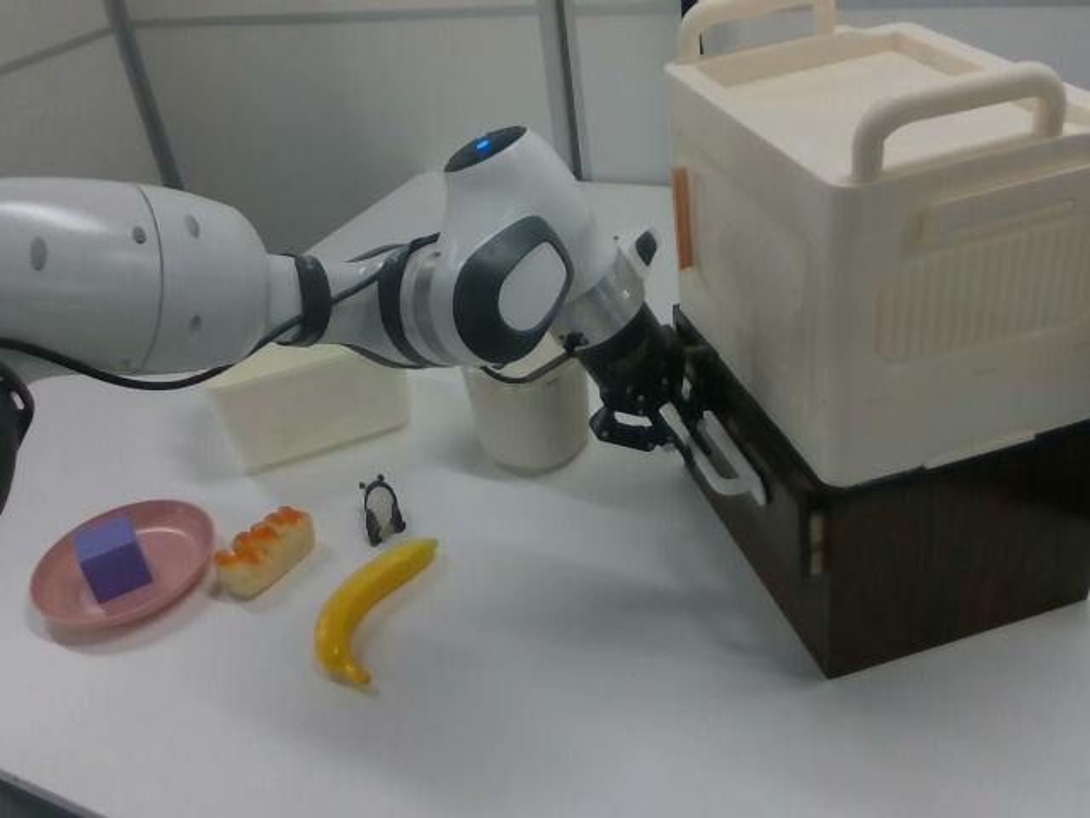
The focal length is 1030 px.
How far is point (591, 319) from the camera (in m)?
0.812
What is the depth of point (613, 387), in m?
0.867
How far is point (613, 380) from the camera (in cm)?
86.0
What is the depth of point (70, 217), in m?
0.528
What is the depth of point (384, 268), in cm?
78.4
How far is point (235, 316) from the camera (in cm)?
58.5
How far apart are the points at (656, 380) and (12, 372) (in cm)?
52.0
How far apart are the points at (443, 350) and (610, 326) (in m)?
0.145
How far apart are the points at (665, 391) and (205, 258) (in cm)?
44.1
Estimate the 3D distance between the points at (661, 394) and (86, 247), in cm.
50.8
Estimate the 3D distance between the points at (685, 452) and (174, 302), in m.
0.513
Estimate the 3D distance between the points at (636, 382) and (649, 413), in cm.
5.1
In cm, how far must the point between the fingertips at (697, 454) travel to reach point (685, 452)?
2.4
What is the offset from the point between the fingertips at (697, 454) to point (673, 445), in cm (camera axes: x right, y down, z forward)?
-2.5, -0.9, -2.1
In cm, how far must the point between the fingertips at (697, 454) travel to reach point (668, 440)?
4.7
